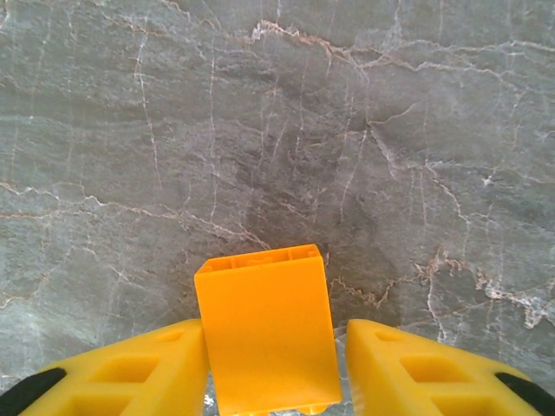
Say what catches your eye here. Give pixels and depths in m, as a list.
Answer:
- small orange block (264,329): 0.082 m

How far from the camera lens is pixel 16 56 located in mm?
94

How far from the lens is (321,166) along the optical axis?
0.09m

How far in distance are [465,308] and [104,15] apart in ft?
0.43

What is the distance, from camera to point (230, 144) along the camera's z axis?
3.72 inches

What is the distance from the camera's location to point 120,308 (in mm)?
101

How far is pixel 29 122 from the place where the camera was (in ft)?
0.31

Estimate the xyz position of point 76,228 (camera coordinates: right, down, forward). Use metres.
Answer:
(-0.057, 0.006, 0.098)

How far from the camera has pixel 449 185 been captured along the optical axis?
9.3 cm

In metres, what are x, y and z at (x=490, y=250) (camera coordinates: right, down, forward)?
(0.061, 0.012, 0.095)

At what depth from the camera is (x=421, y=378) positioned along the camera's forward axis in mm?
72

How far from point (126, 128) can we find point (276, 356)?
0.07 meters

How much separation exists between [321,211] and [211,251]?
33 millimetres

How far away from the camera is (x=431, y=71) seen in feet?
0.30

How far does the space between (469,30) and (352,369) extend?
9.3 centimetres
